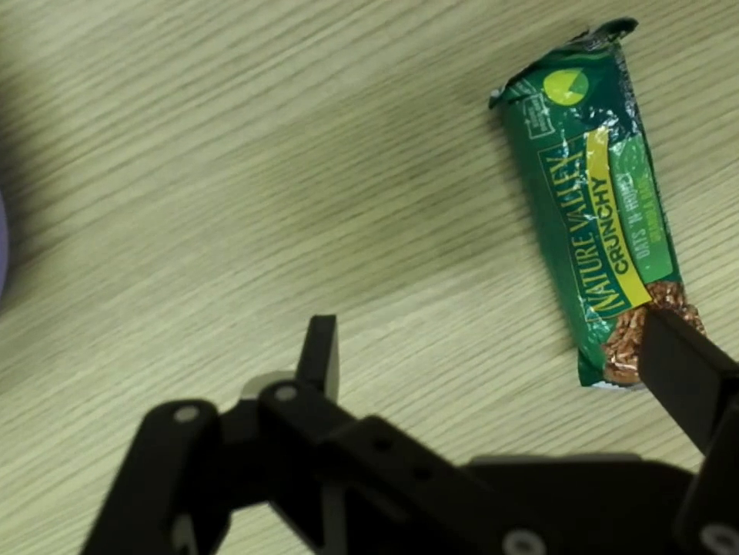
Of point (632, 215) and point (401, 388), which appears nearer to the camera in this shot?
point (632, 215)

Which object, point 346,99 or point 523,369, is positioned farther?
point 523,369

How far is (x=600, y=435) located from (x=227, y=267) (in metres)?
0.172

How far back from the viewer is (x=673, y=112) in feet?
0.683

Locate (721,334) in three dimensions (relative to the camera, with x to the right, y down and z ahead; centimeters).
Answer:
(14.8, 2.4, 23.2)

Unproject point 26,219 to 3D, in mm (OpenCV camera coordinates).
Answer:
(-124, -21, 206)

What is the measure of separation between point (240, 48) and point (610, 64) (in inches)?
4.91

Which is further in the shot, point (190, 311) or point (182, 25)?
point (190, 311)

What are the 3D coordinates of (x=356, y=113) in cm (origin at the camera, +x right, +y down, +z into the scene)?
(-0.5, -5.9, 20.3)

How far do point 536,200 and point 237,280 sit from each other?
0.115 m

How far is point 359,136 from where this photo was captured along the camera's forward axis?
20.5cm

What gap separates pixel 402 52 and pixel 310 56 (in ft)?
0.107

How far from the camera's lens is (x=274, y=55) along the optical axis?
0.196m

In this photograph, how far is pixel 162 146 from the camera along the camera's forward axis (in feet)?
0.663

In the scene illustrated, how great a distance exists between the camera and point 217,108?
200 mm

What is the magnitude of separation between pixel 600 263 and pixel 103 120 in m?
0.181

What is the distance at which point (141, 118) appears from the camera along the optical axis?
0.199 meters

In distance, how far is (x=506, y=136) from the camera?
20.6 cm

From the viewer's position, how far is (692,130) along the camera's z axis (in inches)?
8.28

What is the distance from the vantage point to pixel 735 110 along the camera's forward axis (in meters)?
0.209

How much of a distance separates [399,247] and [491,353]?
0.192 ft
